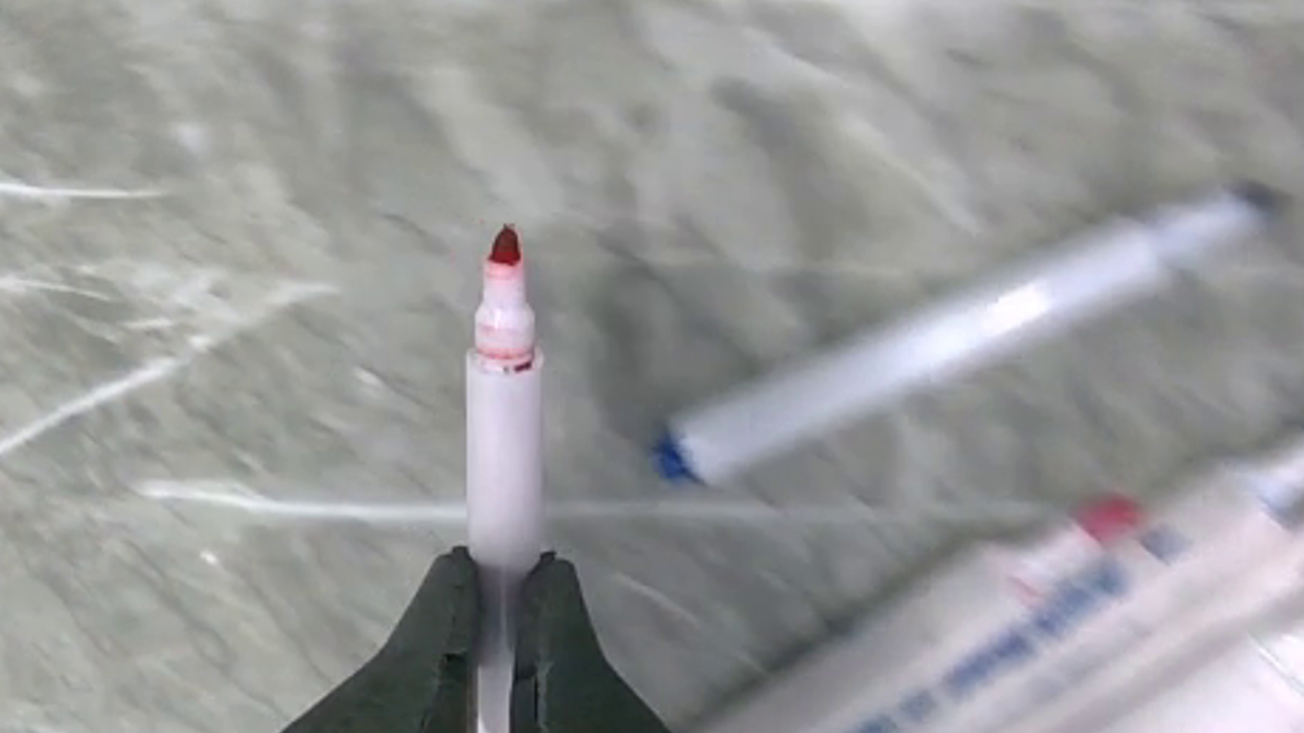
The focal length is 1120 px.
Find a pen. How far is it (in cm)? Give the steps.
Pixel: (1130, 258)
Edge pixels: (656, 465), (1276, 195)
Span in the image = sqrt((1276 - 656)^2 + (465 - 195)^2) = 676 px
Actual span: about 9.1 cm
Distance = focal length * actual span / span in the image = 1120 * 9.1 / 676 = 15.1 cm
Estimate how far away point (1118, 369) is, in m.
0.158
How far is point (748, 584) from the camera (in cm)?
18.0
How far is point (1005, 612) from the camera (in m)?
0.169
